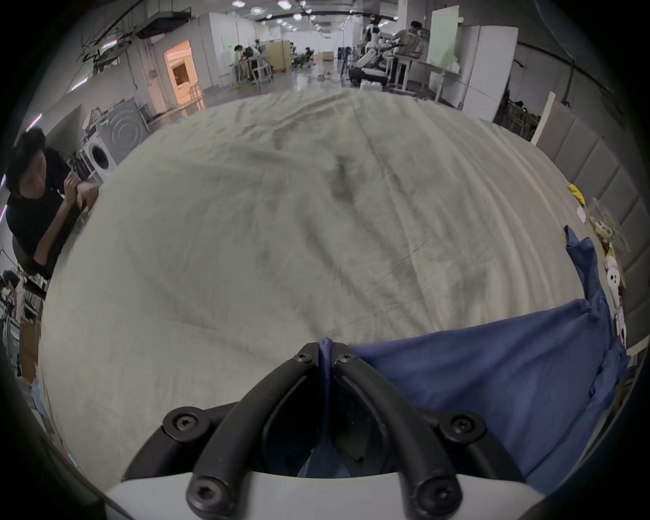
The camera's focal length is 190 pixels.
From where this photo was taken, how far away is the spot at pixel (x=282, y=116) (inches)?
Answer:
12.9 inches
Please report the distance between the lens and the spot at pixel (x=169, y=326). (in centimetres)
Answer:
12.2 centimetres
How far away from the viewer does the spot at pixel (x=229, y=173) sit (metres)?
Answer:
0.219 metres
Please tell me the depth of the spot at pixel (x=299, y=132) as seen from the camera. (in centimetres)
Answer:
27.3 centimetres
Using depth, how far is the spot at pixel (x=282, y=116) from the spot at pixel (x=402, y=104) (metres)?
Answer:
0.350 metres
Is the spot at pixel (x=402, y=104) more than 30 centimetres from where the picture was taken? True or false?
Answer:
true
